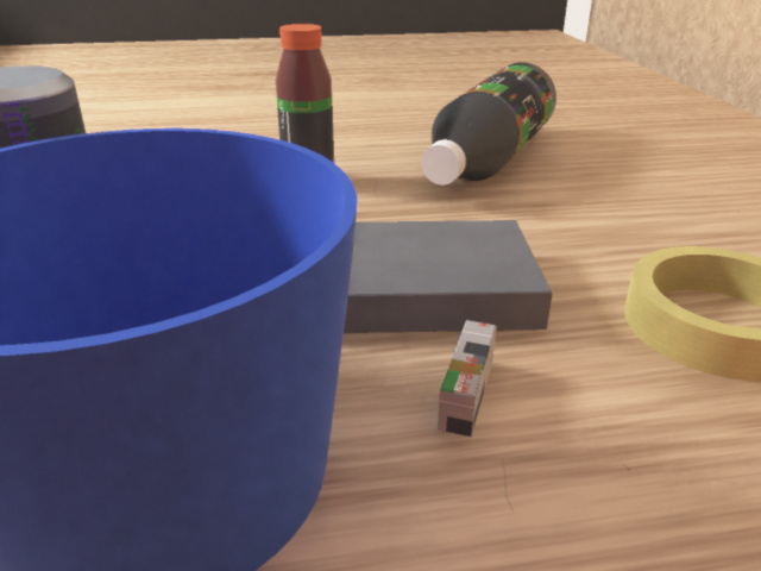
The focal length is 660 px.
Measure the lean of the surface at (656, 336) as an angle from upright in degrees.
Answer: 0°.
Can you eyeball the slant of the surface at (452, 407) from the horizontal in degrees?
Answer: 90°.
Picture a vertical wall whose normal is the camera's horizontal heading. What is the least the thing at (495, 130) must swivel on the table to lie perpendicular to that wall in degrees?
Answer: 27°.
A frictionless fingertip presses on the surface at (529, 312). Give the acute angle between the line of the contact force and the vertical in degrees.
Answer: 90°.
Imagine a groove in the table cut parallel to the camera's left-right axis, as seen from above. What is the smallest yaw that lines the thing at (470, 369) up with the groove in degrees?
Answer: 72°.
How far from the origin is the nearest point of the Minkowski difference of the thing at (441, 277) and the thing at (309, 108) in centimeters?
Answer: 10.9cm.
